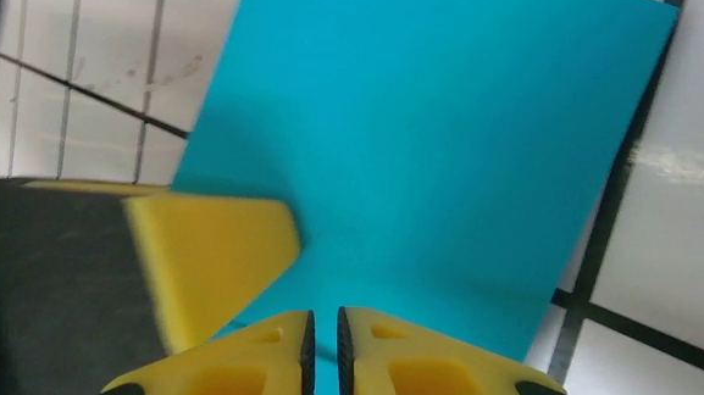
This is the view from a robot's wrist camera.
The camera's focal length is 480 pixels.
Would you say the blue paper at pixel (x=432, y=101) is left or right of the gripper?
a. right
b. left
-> a.
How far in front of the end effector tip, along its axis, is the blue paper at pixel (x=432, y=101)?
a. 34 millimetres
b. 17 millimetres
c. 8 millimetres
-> a.
